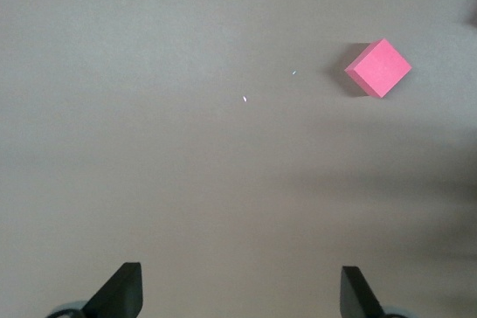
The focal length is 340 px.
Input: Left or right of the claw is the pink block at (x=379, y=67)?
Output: right
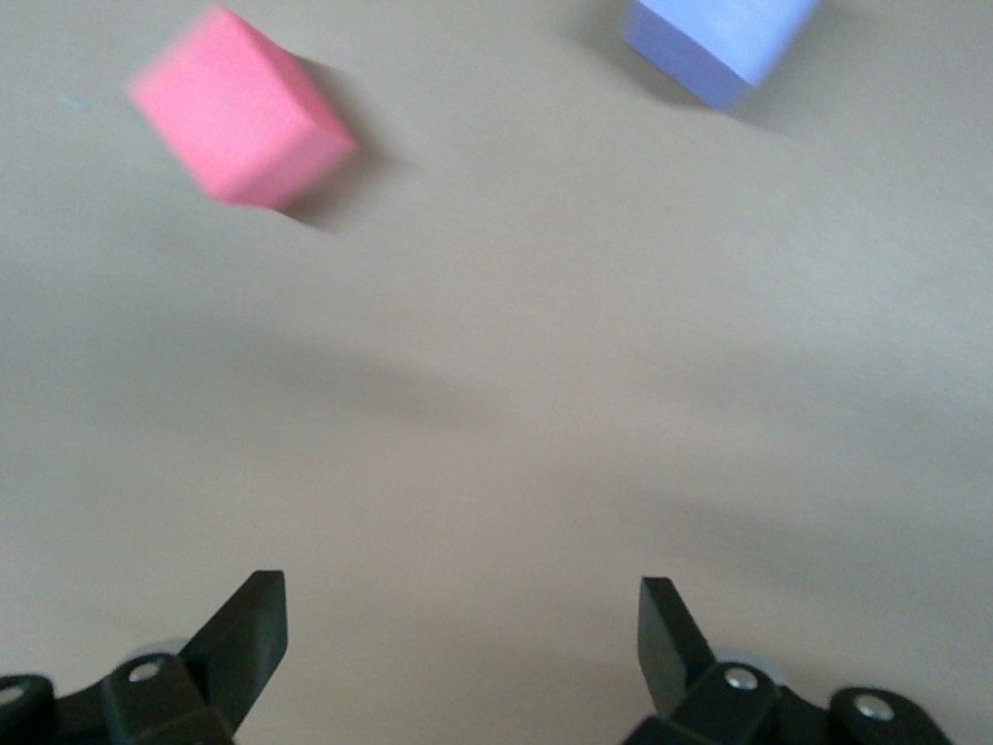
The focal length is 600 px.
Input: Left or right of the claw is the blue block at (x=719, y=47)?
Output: right
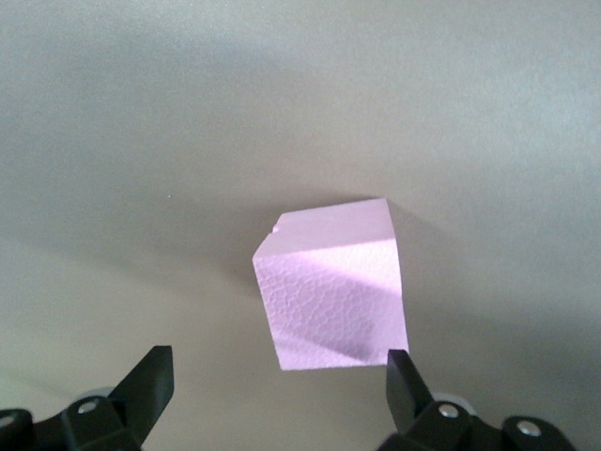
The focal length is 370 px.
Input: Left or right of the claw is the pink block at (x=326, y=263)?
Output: right
